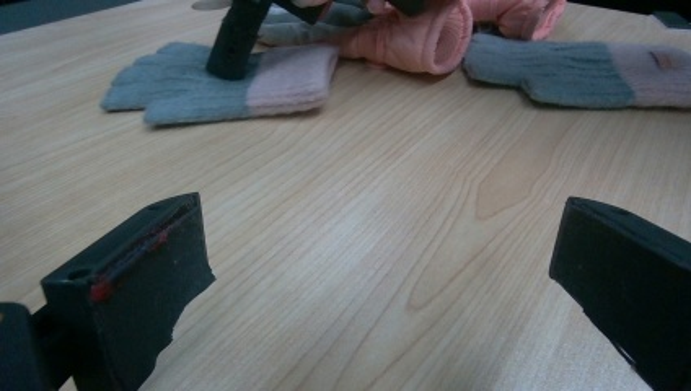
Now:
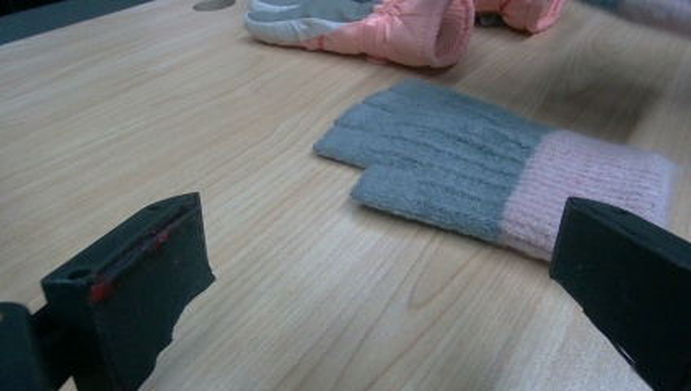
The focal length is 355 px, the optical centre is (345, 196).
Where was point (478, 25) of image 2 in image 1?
[475, 33]
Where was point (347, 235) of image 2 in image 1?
[347, 237]
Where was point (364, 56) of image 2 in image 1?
[363, 60]
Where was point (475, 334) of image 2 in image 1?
[472, 337]
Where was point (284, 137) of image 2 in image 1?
[283, 138]
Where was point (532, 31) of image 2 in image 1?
[527, 40]
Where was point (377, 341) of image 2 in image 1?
[376, 342]
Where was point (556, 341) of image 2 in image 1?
[552, 344]
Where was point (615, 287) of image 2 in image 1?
on the gripper
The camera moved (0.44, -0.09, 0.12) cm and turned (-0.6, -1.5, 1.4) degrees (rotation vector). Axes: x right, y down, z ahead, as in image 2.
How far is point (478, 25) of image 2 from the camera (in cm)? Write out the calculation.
Same point in image 1: (475, 33)
Lens distortion: small
With the camera's turn undone = (475, 33) rotated by (0.6, 1.5, -1.4) degrees = (482, 24)
Disparity in x = 482 - 478 = 4 px, too small to triangulate
Depth by eye ≈ 32.4 cm
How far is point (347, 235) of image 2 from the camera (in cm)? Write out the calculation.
Same point in image 1: (347, 237)
Lens distortion: small
With the camera's turn undone = (347, 237) rotated by (0.6, 1.5, -1.4) degrees = (357, 233)
Disparity in x = 357 - 347 = 10 px
Pixels from centre = 357 - 345 = 12 px
Depth = (focal length * move right - pixels from centre * move ahead) / disparity = (355 * 0.44 - 12 * 0.12) / 10 = (156.2 - 1.44) / 10 = 154.76 / 10 = 15.5 cm
